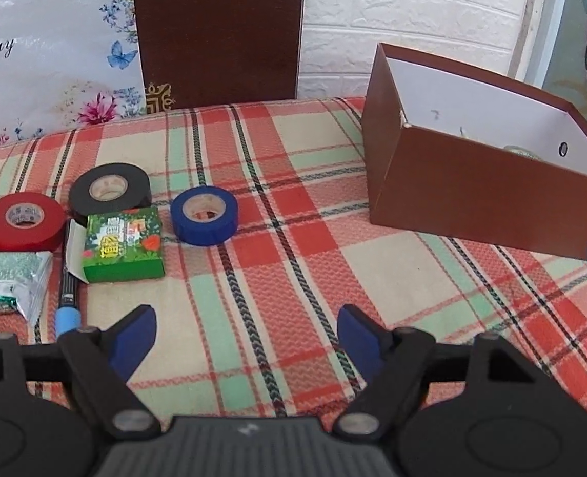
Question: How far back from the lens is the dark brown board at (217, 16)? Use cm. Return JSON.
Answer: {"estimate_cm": 39.4}

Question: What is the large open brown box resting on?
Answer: The open brown box is resting on the plaid cloth.

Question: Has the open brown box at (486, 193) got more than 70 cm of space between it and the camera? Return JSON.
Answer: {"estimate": false}

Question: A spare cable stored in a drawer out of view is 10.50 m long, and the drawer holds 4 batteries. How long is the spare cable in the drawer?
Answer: 10.50 m

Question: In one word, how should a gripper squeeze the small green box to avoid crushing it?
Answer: Gently

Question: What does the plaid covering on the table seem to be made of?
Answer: Woven fabric

